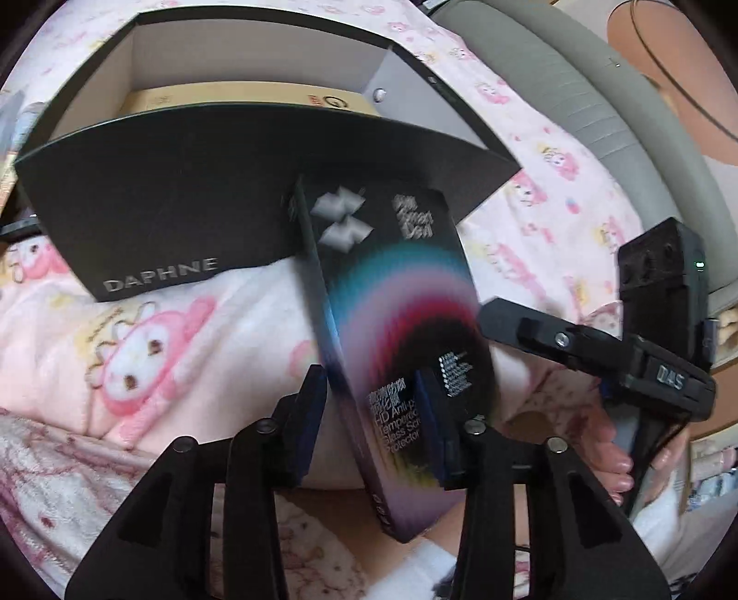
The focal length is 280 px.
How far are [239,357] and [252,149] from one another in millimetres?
115

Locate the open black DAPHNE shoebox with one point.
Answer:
(184, 194)

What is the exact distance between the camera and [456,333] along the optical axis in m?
0.145

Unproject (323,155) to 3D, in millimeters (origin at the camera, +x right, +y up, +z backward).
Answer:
(-18, 61, -107)

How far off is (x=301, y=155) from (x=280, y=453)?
112 millimetres

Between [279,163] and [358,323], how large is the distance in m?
0.074

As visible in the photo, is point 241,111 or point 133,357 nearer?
point 241,111

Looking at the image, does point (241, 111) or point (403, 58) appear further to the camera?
point (403, 58)

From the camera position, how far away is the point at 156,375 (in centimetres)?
12.9

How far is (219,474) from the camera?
0.076m

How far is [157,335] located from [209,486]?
4.17 inches

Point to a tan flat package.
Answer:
[230, 97]

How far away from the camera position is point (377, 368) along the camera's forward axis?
0.118 metres

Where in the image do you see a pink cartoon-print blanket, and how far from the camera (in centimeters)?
(138, 359), 12.7 centimeters

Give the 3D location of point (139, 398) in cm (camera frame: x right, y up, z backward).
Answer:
(-13.6, -5.8, -12.2)

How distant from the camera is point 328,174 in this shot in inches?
4.74

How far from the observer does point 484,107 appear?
1.440 ft

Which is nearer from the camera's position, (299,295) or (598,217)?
(299,295)

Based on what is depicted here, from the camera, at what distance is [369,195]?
13.1cm

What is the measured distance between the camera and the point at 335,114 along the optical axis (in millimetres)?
86
